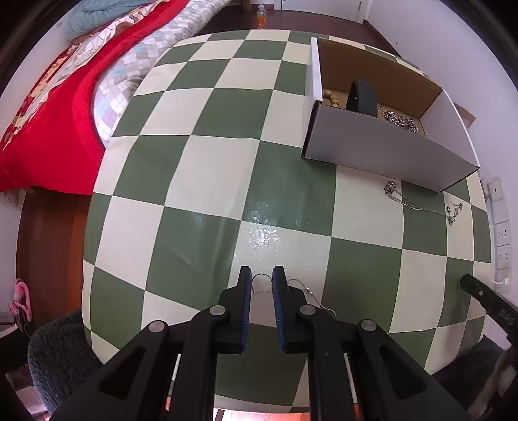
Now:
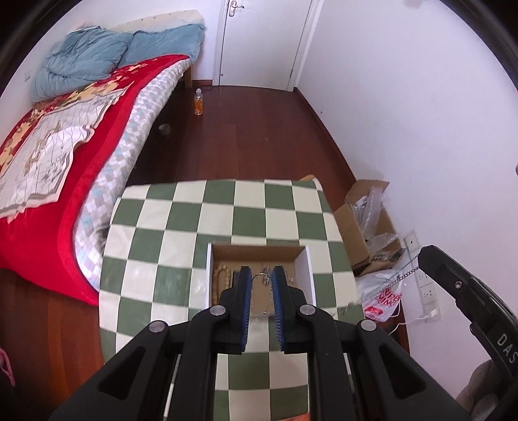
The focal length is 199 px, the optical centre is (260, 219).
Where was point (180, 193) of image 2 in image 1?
[255, 36]
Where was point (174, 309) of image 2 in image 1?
[231, 144]
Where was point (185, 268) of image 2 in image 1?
[263, 89]
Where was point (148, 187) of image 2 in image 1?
[210, 35]
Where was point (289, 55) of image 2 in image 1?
out of view
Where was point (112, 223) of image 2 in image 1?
[154, 67]
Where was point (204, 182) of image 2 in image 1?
[287, 30]
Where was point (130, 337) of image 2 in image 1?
[132, 200]
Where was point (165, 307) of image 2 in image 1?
[213, 141]
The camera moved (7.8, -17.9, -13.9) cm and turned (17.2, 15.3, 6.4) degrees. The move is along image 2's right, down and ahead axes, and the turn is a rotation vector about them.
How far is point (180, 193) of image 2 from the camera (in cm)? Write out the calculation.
Same point in image 1: (255, 36)
Lens distortion: too large to triangulate
Estimated depth: about 45.2 cm
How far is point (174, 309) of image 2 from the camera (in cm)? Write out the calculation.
Same point in image 1: (231, 144)
Lens distortion: too large to triangulate
Estimated depth: about 31.6 cm
